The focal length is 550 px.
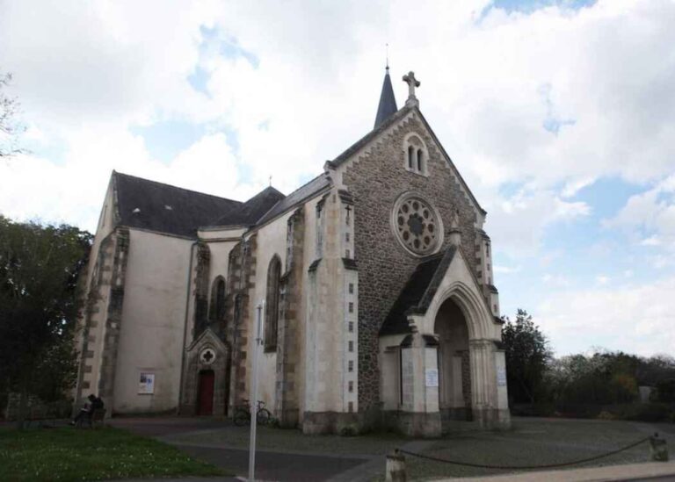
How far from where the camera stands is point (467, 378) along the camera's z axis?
74.5 feet

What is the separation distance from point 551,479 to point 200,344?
773 inches

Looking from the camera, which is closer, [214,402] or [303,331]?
[303,331]

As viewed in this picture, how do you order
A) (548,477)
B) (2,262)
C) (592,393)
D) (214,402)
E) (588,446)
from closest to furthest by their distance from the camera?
(548,477), (588,446), (2,262), (214,402), (592,393)

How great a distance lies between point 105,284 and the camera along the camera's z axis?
26.7m

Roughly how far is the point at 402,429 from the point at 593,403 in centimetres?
1699

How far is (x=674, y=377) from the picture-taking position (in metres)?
30.4

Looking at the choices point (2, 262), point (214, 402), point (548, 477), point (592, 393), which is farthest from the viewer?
point (592, 393)

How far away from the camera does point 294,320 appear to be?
818 inches

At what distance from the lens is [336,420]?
725 inches

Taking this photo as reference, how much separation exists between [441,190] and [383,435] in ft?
37.2

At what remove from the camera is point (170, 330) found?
29.0 m

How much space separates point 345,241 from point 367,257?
150 centimetres

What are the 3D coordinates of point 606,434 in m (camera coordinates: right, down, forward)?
(9.41, 6.77, 19.22)

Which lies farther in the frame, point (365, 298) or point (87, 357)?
point (87, 357)

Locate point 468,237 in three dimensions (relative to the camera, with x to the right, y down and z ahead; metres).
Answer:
(6.07, -0.16, 25.34)

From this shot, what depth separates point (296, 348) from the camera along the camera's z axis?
20.7 metres

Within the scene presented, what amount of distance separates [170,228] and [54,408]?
10.6 m

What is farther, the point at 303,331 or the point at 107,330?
the point at 107,330

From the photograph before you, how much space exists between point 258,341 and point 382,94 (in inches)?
1166

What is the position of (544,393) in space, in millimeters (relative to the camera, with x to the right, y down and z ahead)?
(12381, 9148, 32812)

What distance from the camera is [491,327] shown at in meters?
21.7

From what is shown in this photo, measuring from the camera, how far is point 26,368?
17.7 m
